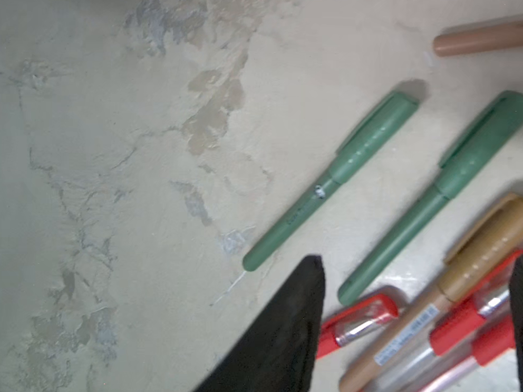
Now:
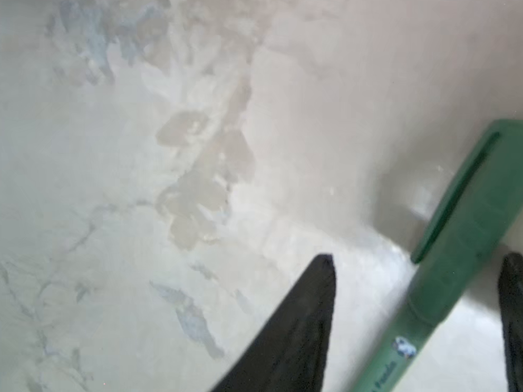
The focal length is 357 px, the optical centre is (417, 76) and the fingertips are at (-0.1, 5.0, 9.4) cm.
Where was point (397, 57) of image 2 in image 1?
[324, 37]
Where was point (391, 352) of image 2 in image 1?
[312, 194]
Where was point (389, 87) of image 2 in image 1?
[319, 52]
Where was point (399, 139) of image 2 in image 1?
[323, 79]
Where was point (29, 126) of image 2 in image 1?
[100, 85]
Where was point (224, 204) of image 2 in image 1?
[224, 124]
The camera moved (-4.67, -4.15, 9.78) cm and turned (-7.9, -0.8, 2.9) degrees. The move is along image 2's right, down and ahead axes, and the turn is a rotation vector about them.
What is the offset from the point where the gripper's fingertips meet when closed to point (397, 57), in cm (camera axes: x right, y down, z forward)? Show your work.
Same point in image 1: (324, 37)
Lens distortion: small
With the camera's turn undone = (324, 37) rotated by (7.9, 0.8, -2.9) degrees = (324, -9)
Shift in x = 324 - 397 = -73 px
Pixels from centre = 324 - 417 = -93 px
Depth = (focal length * move right - pixels from centre * move ahead) / shift = (357 * (-4.67) - (-93) * 9.78) / (-73) = (-1667.19 - (-909.54)) / (-73) = -757.65 / (-73) = 10.4 cm
Right of the camera = (x - centre x) * depth / focal length = (397 - 417) * 10.4 / 357 = -0.6 cm
Down from the camera = (y - centre y) * depth / focal length = (57 - 76) * 10.4 / 357 = -0.6 cm
From the fingertips = (right, down, depth) - fingertips = (-0.6, -0.6, 10.4) - (-0.1, 5.0, 9.4) = (-0.5, -5.6, 1.0) cm
Between the fingers? no
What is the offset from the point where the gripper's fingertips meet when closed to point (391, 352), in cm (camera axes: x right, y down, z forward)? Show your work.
Same point in image 1: (312, 194)
Lens distortion: small
With the camera's turn undone = (312, 194) rotated by (7.9, 0.8, -2.9) degrees = (326, 146)
Shift in y = 146 - 352 = -206 px
Pixels from centre = 146 - 76 = 70 px
Depth = (focal length * move down - pixels from centre * move ahead) / shift = (357 * (-4.15) - 70 * 9.78) / (-206) = (-1481.55 - 684.6) / (-206) = -2166.15 / (-206) = 10.5 cm
Right of the camera ≈ -0.8 cm
Down from the camera ≈ 7.6 cm
From the fingertips = (right, down, depth) - fingertips = (-0.8, 7.6, 10.5) - (-0.1, 5.0, 9.4) = (-0.7, 2.6, 1.1) cm
Between the fingers? no
